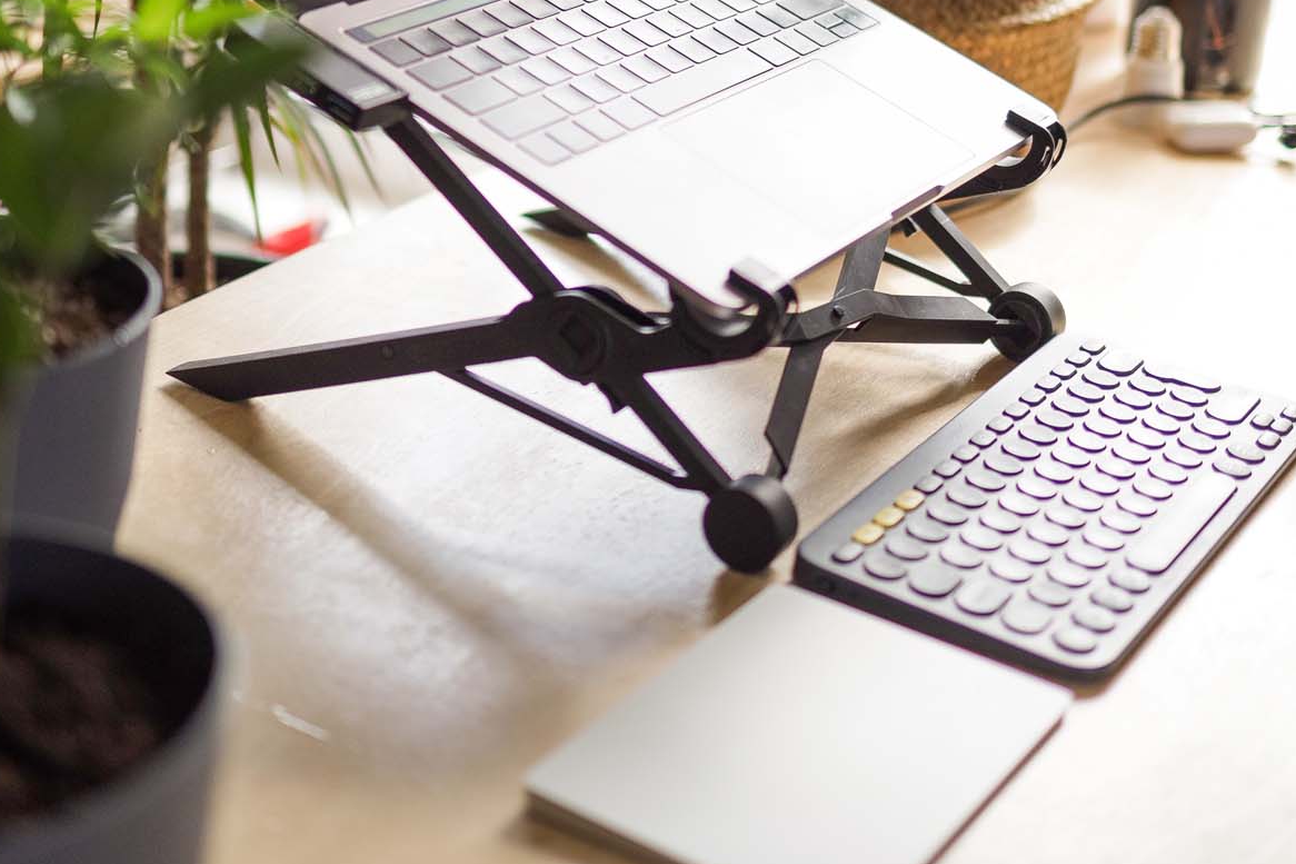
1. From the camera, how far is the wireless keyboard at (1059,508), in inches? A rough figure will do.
The depth is 44 inches.
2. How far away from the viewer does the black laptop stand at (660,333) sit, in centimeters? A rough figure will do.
The black laptop stand at (660,333) sits about 110 centimeters away.
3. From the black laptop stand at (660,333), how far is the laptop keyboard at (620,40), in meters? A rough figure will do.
Best guess: 0.16 meters.
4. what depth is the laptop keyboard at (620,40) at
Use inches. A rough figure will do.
48 inches from the camera.
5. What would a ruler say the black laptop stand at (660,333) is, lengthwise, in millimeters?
Looks like 308 millimeters.
